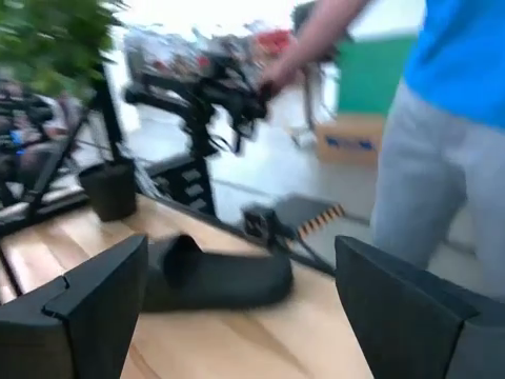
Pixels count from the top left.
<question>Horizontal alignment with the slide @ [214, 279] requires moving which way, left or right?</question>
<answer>left</answer>
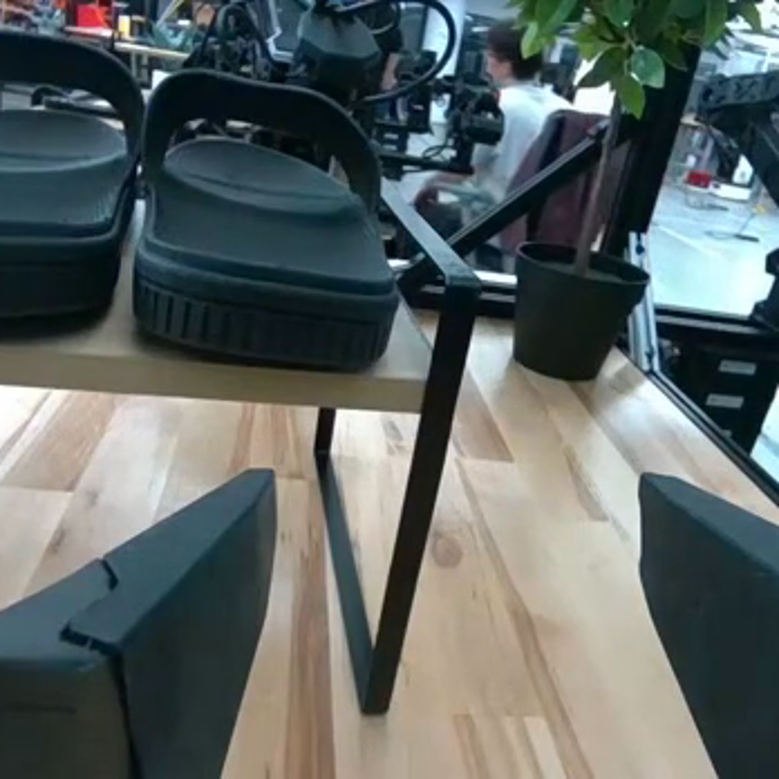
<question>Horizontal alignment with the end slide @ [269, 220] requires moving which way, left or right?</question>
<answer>left</answer>
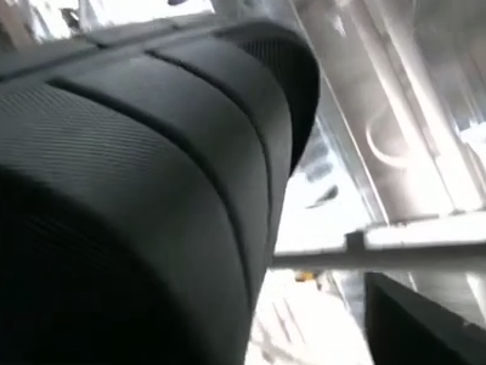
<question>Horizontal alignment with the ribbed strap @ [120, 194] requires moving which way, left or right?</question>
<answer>left</answer>
